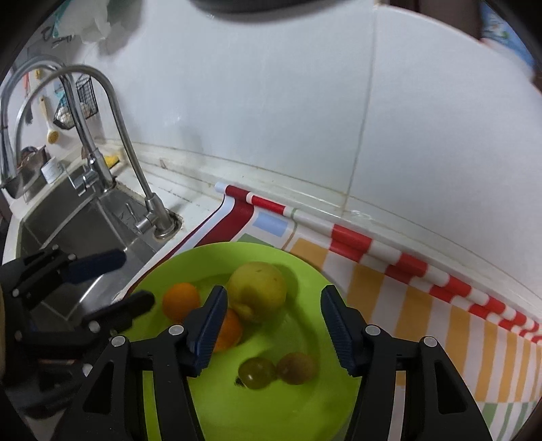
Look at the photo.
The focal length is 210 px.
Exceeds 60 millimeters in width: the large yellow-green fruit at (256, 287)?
Nope
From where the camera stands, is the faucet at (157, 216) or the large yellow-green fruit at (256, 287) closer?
The large yellow-green fruit
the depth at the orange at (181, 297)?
159 millimeters
